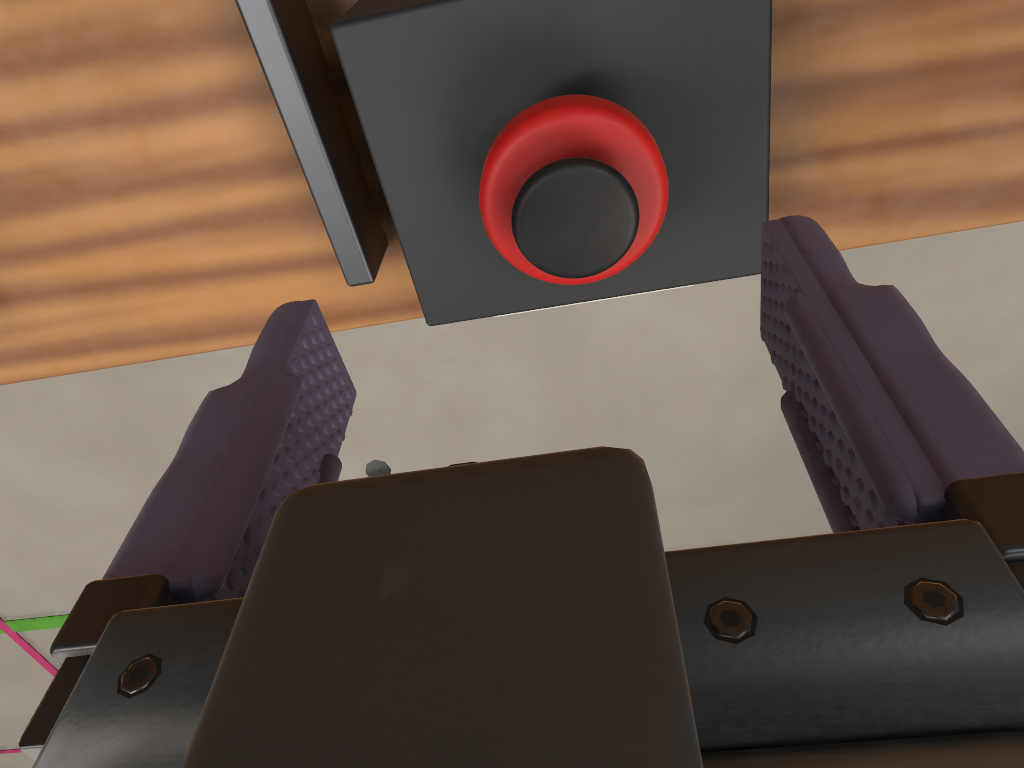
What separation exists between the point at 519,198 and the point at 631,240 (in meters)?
0.03

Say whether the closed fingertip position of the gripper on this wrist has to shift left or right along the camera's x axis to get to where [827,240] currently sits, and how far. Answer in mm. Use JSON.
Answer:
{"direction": "right", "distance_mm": 52}

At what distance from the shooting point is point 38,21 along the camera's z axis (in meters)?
0.26

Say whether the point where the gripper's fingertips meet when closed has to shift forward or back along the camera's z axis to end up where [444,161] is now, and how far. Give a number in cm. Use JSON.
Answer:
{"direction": "forward", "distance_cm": 7.8}

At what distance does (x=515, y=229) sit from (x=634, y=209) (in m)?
0.03

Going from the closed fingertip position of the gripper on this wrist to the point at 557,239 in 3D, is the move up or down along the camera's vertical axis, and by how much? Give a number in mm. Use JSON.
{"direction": "up", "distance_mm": 25}

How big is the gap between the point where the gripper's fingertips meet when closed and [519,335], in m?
1.14

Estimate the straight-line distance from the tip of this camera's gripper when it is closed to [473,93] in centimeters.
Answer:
10.1

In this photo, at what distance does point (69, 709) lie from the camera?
2.88 inches

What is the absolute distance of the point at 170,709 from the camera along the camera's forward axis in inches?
2.78

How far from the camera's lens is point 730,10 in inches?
8.09

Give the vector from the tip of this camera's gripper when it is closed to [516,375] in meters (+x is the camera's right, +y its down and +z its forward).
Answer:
(0.002, -0.001, 1.198)

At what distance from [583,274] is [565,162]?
0.03 meters

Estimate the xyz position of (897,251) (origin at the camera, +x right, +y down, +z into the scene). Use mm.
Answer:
(640, -220, 1173)

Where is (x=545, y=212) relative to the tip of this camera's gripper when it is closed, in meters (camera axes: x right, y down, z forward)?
(0.003, -0.032, 0.037)

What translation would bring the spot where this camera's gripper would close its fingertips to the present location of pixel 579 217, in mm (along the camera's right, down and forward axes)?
(12, -31, 38)

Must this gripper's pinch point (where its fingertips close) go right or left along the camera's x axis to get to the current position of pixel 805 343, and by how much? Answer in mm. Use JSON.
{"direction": "right", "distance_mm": 41}

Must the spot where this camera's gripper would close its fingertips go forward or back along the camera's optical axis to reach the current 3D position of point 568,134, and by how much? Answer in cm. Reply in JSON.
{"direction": "forward", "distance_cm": 3.7}

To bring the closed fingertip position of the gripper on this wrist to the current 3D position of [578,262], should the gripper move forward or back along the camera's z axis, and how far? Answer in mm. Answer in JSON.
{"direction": "forward", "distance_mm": 46}

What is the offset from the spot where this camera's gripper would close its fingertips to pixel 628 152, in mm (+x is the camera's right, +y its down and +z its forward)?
(26, -49, 39)
